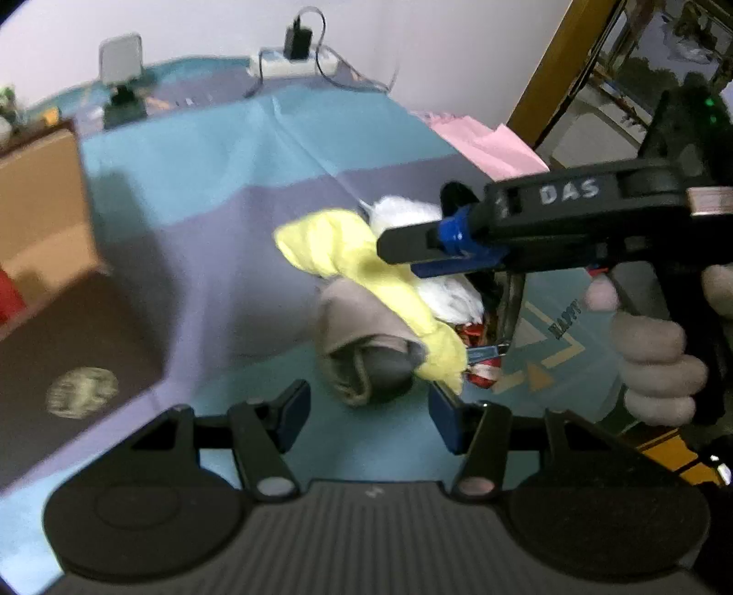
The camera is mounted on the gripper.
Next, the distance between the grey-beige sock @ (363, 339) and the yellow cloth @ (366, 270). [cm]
6.7 centimetres.
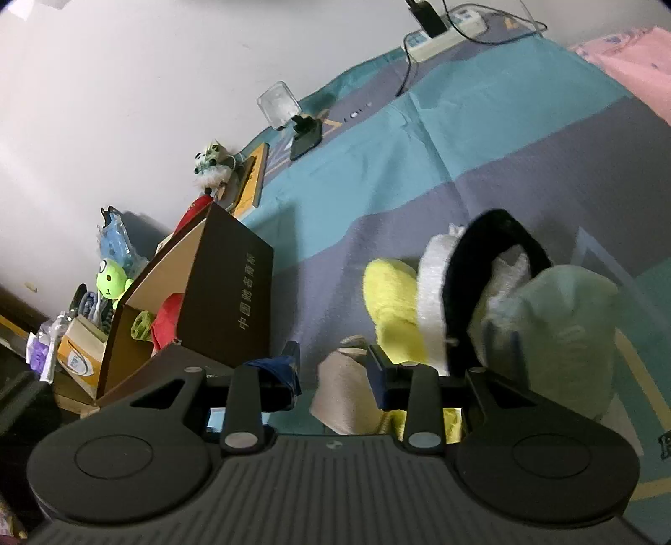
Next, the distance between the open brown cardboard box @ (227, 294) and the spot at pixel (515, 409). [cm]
29.1 centimetres.
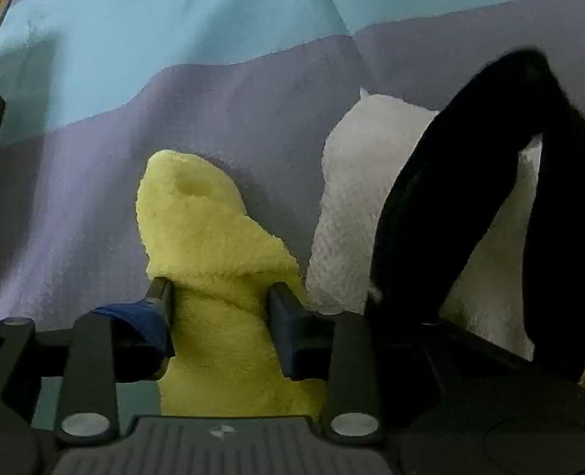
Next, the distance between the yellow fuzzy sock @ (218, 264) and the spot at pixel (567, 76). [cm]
19.5 centimetres.
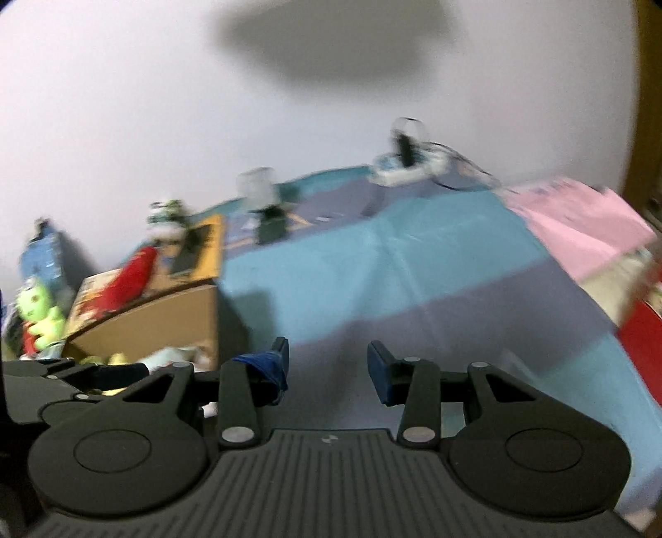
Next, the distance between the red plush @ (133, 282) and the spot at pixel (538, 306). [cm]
73.5 centimetres.
